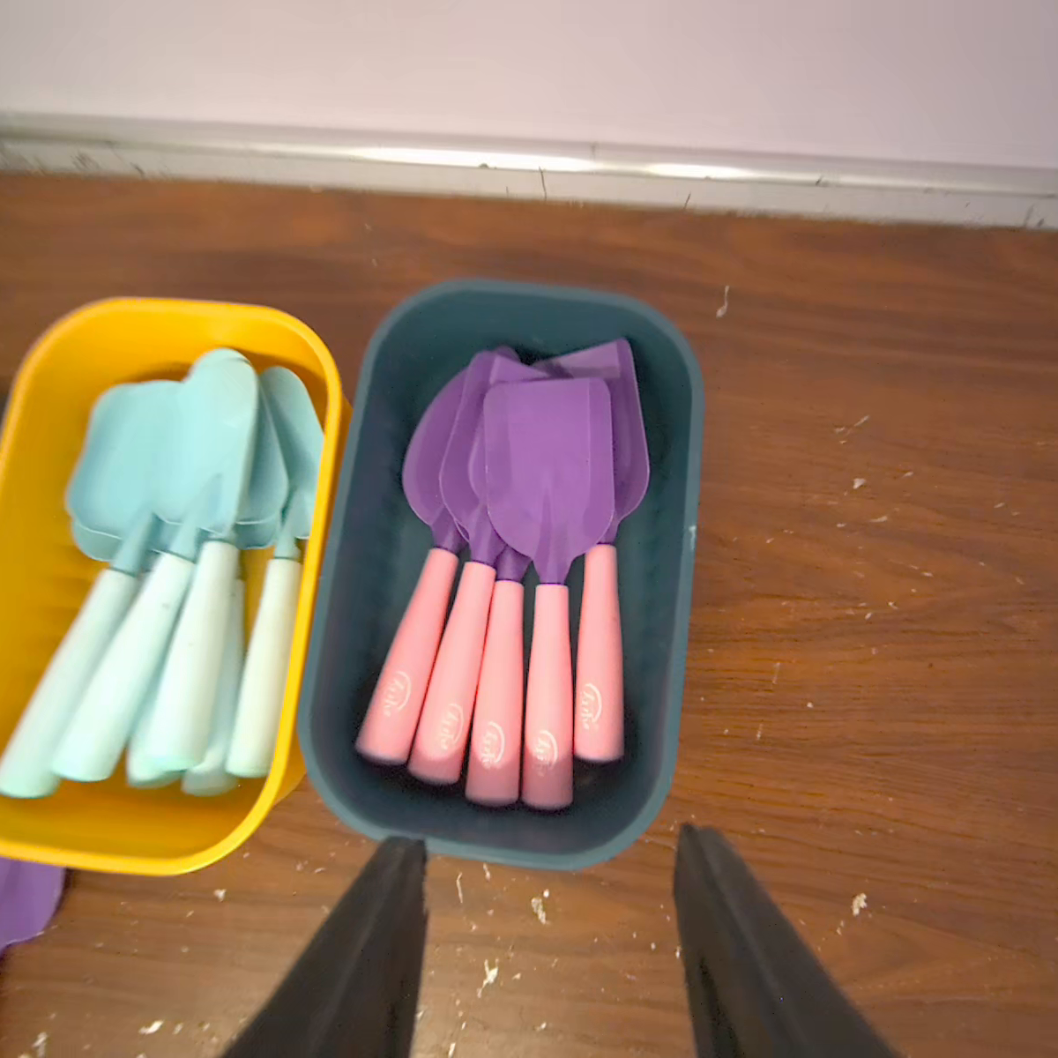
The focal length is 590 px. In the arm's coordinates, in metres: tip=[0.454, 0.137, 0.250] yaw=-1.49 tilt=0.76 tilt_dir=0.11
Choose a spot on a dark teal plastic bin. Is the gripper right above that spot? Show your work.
Dark teal plastic bin: pixel (652, 596)
Spot straight below the gripper: (545, 772)
Gap right in the picture ≈ 0.057 m
Gap up in the picture ≈ 0.081 m
Picture right, in the arm's axes = (cos(yaw), sin(yaw)) = (cos(-1.49), sin(-1.49)) = (0.081, -0.997)
Picture up, in the arm's axes = (-sin(yaw), cos(yaw)) = (0.997, 0.081)
Move = gap right × picture right + gap up × picture up = 0.057 × (0.081, -0.997) + 0.081 × (0.997, 0.081) = (0.085, -0.050) m
Target = tip + move = (0.454, 0.137) + (0.085, -0.050) = (0.539, 0.087) m
Distance to move = √(0.085² + (-0.050)²) = 0.099 m
Lined up (within 0.02 m)? 0.099 ≥ 0.02, so no
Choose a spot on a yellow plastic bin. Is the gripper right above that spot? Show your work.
Yellow plastic bin: pixel (16, 596)
Spot straight below the gripper: (545, 772)
Gap right in the picture ≈ -0.270 m
Gap up in the picture ≈ 0.077 m
Picture right, in the arm's axes = (cos(yaw), sin(yaw)) = (cos(-1.49), sin(-1.49)) = (0.081, -0.997)
Picture up, in the arm's axes = (-sin(yaw), cos(yaw)) = (0.997, 0.081)
Move = gap right × picture right + gap up × picture up = -0.270 × (0.081, -0.997) + 0.077 × (0.997, 0.081) = (0.055, 0.275) m
Target = tip + move = (0.454, 0.137) + (0.055, 0.275) = (0.509, 0.412) m
Distance to move = √(0.055² + 0.275²) = 0.280 m
Lined up (within 0.02 m)? 0.280 ≥ 0.02, so no
